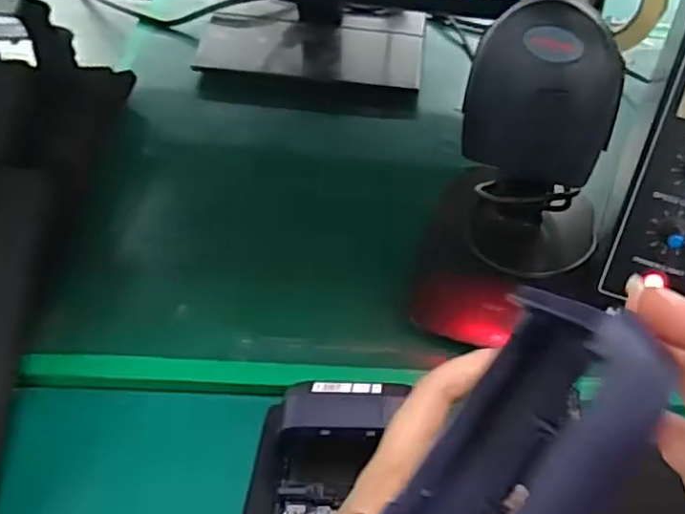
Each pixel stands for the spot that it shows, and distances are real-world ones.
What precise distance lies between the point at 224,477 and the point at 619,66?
0.345 meters

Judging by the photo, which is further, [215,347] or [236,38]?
[236,38]

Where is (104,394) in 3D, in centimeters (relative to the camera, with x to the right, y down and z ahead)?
(-14.3, 8.8, 44.8)

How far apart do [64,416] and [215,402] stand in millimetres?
87

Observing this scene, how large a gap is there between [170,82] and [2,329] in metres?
0.316

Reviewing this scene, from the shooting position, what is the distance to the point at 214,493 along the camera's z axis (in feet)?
1.439

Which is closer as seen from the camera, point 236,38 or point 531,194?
point 531,194

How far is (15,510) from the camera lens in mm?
430

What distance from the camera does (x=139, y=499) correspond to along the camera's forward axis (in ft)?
1.427

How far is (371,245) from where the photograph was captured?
1.627ft

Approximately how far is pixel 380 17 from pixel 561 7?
1.500 feet

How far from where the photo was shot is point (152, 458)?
0.442 metres

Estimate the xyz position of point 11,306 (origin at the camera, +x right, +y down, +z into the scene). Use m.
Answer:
(-0.180, 0.030, 0.420)

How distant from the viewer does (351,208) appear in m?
0.523

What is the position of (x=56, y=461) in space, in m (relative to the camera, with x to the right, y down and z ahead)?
(-0.167, 0.127, 0.438)

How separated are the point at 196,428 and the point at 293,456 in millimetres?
92

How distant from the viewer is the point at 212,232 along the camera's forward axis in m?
0.520

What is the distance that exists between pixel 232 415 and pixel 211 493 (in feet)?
0.166

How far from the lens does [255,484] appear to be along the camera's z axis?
0.400 m

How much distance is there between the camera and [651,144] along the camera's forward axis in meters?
0.351
